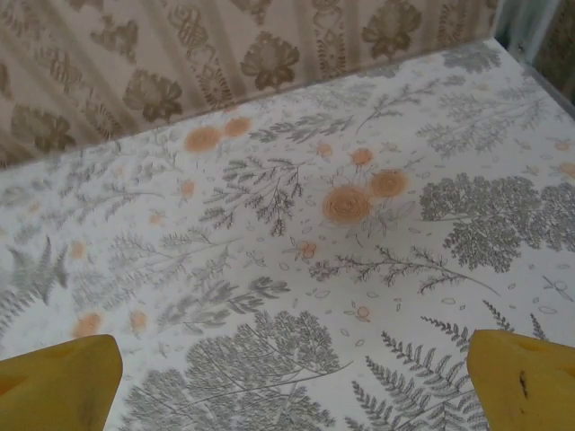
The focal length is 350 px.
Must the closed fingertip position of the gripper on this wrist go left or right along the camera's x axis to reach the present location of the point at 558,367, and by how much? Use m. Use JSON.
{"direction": "right", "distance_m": 0.052}

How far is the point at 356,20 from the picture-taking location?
0.372m

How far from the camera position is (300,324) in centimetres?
25.3

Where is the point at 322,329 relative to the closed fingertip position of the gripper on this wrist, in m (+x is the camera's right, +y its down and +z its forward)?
(0.021, 0.045, 0.155)

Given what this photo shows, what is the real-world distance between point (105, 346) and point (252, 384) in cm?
17.1

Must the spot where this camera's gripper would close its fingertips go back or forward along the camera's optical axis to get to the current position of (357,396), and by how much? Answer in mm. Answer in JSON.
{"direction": "forward", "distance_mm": 128}

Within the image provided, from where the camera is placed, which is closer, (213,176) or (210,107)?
(213,176)

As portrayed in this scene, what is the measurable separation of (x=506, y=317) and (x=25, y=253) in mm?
418

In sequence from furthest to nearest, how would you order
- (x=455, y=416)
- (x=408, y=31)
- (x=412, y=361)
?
(x=408, y=31) → (x=412, y=361) → (x=455, y=416)

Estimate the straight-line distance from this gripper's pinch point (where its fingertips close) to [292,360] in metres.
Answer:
0.161

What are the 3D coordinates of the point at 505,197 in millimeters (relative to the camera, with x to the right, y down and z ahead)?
(172, -14, 277)

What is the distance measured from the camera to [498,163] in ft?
0.970

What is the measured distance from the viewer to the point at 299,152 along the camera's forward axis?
34.6 cm

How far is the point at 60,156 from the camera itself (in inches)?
16.26

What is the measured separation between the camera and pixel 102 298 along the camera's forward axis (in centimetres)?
29.6

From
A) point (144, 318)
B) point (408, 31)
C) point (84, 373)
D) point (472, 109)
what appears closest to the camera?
point (84, 373)

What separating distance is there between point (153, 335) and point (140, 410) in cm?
5.2

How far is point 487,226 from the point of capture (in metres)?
0.267

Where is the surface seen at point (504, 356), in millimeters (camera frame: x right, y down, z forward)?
(49, 33, 80)

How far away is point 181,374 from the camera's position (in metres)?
0.249

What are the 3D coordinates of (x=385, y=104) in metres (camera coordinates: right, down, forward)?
(0.098, -0.114, 0.359)

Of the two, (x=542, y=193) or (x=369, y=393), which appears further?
(x=542, y=193)

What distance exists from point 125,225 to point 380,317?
24.7 centimetres

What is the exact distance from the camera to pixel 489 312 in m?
0.234

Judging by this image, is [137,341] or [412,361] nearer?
[412,361]

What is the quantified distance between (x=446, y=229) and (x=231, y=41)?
0.931 feet

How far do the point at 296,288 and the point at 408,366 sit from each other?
0.094m
